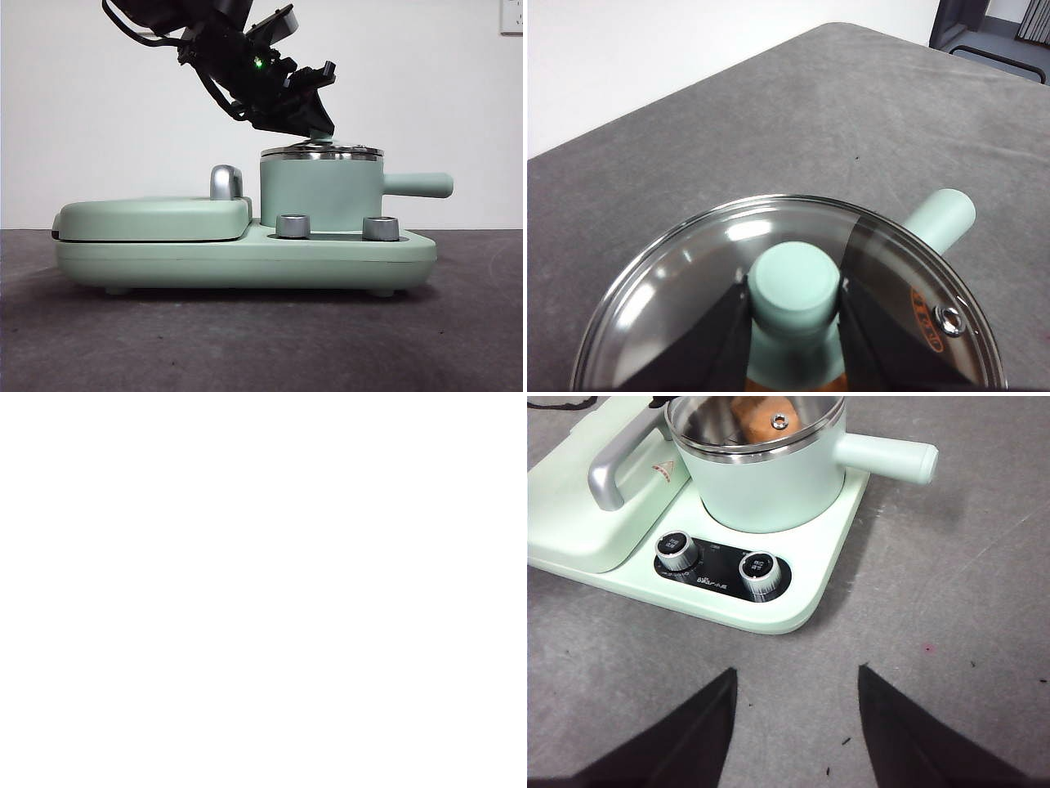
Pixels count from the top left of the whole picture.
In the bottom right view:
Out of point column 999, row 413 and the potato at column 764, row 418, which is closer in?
The potato at column 764, row 418
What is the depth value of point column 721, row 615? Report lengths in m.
~0.312 meters
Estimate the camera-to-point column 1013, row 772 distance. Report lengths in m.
~0.066 meters
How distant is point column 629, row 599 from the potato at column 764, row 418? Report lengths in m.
~0.233 meters
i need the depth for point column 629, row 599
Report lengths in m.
~0.398 meters
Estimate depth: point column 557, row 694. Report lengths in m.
~0.346 meters
